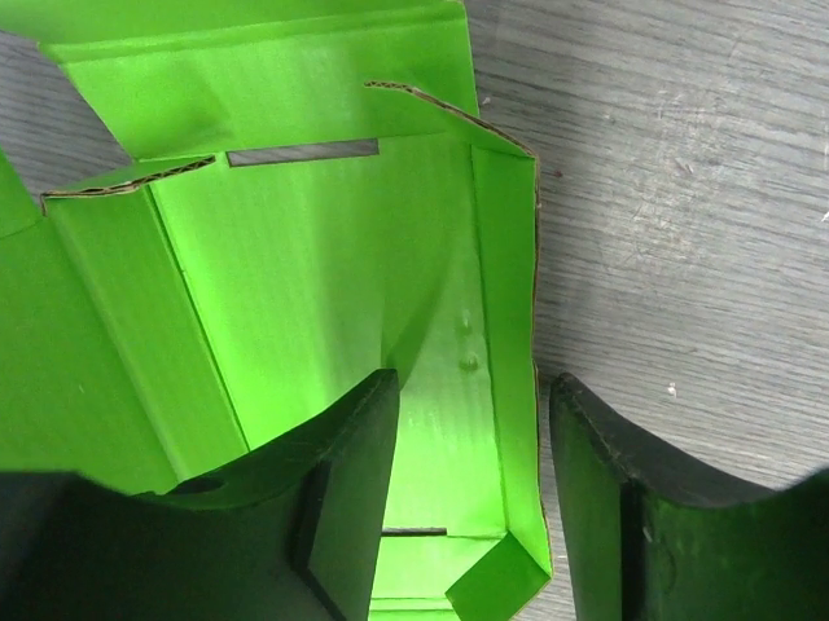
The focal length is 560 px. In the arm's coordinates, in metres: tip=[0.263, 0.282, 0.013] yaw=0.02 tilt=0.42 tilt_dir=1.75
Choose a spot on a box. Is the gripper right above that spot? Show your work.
Box: at (170, 316)
Spot straight below the gripper: (471, 378)
Error right in the picture ~ -0.071 m
Error up in the picture ~ 0.023 m
Picture right, in the arm's axes = (cos(yaw), sin(yaw)) = (cos(0.02), sin(0.02)) = (1.000, 0.020)
Picture up, in the arm's axes = (-sin(yaw), cos(yaw)) = (-0.020, 1.000)
Move = error right * picture right + error up * picture up = -0.071 * (1.000, 0.020) + 0.023 * (-0.020, 1.000) = (-0.071, 0.022) m
Target = tip + move = (0.263, 0.282) + (-0.071, 0.022) = (0.192, 0.304) m
Length of the move = sqrt((-0.071)**2 + 0.022**2) = 0.074 m
Lined up (within 0.02 m)? 0.074 >= 0.02, so no
